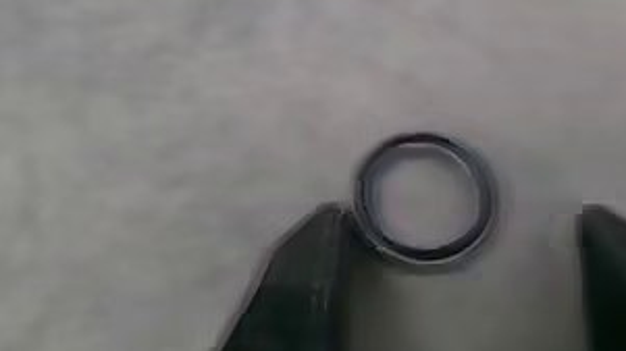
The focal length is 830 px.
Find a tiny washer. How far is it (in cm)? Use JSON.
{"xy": [421, 144], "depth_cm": 11.4}
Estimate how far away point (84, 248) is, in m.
0.107
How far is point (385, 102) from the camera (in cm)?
11.8
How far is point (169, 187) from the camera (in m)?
0.111
